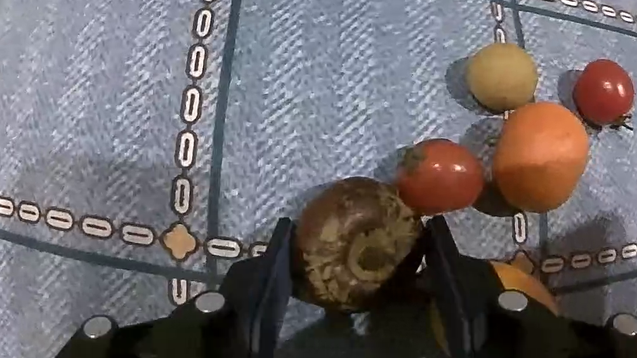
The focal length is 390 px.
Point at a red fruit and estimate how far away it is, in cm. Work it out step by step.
Location: (440, 177)
Endpoints: (431, 139), (447, 211)
Size in the image = sqrt((447 - 431)^2 + (211 - 139)^2) = 74 px
Actual size ≈ 2.4 cm
Depth = focal length * actual size / size in the image = 390 * 2.4 / 74 = 12.6 cm
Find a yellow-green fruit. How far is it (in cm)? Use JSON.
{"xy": [500, 71], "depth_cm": 13.7}
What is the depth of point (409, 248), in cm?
11.1
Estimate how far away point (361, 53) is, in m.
0.150
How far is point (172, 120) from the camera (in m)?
0.129
